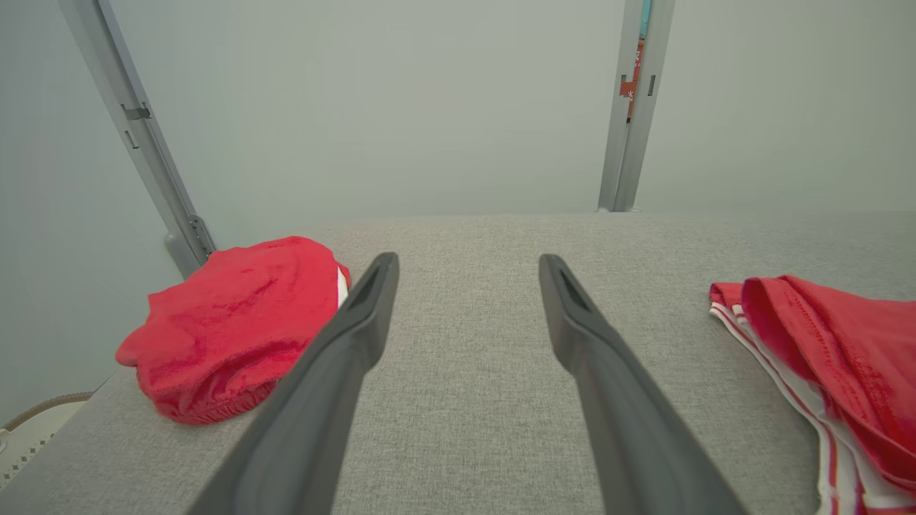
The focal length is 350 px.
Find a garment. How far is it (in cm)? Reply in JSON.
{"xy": [233, 324], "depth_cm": 24.8}
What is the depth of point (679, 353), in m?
0.24
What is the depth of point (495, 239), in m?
0.39
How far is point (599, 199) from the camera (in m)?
0.75
